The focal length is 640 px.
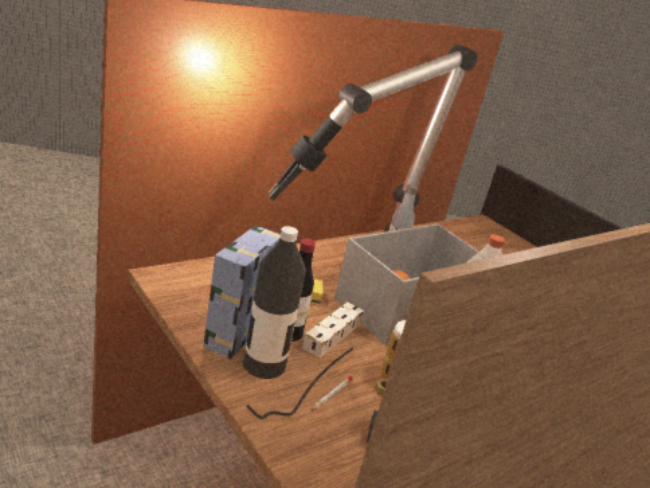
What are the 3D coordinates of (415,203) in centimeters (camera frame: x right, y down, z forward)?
(26.5, -11.8, 187.3)

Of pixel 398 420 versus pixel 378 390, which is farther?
pixel 378 390

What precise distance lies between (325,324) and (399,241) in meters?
0.334

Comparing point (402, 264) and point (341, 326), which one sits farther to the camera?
point (402, 264)

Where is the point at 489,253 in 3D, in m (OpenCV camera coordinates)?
(0.336, 0.019, 1.308)

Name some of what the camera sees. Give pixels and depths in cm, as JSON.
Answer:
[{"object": "bottle", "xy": [274, 308], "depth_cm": 118.2}, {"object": "box", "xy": [332, 330], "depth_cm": 138.1}]

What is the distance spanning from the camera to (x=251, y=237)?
51.13 inches

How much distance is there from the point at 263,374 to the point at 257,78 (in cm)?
79.7

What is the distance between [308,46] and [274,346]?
86.5 centimetres

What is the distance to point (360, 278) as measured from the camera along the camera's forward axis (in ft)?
4.851

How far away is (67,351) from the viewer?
229.0 centimetres

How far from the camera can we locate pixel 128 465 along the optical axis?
1902 millimetres

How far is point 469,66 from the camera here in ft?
5.636

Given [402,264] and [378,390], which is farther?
[402,264]

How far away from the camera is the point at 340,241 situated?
1854mm

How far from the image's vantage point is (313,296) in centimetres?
153.1

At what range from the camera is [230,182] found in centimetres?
176.7

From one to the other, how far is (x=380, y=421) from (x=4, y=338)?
6.350 ft
